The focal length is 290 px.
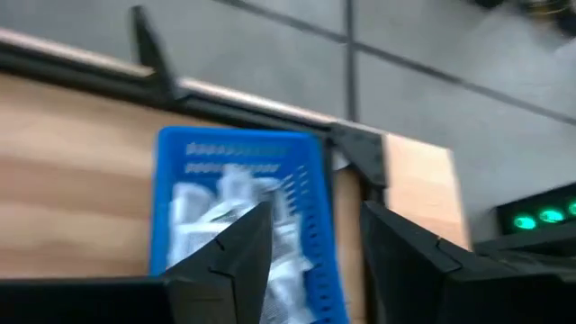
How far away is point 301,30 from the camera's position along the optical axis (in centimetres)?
157.1

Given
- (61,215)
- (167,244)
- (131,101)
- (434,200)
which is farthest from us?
(434,200)

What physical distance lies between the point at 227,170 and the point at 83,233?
4.14 inches

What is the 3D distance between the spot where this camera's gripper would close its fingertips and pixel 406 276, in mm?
42

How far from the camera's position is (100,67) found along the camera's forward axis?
0.774 ft

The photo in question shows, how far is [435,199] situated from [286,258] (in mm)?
203

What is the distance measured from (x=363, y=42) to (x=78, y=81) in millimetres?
1717

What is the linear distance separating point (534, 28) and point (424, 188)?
132.28 inches

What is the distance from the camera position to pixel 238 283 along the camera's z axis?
0.208 feet

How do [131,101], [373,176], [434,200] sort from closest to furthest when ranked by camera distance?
[131,101] → [373,176] → [434,200]

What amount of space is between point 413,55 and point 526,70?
3.829ft

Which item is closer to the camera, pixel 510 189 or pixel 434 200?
pixel 434 200

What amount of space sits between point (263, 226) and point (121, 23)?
1470 millimetres

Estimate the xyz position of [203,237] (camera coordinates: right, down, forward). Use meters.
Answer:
(-0.056, 0.048, 0.182)

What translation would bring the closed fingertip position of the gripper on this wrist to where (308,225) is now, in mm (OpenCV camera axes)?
(0, 29, 105)

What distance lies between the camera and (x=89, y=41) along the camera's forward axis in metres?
1.13

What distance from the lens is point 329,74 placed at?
4.930ft

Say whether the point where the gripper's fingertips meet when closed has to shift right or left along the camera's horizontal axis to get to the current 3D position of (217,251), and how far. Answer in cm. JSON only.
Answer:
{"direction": "left", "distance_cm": 2.8}

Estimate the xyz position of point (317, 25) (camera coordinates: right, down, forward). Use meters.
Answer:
(0.133, -0.764, 1.635)

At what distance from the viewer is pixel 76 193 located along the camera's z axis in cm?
20.4

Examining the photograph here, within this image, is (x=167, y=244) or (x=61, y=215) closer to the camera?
(x=167, y=244)

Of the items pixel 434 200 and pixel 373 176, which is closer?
pixel 373 176

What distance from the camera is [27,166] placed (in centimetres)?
20.1

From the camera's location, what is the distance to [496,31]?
240.0 centimetres

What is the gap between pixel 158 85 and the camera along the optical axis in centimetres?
23.5

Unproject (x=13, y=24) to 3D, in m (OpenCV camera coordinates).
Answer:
(-1.021, -0.496, 1.051)

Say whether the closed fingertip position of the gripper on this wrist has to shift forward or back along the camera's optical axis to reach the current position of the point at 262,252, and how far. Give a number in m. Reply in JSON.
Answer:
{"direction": "back", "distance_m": 0.025}
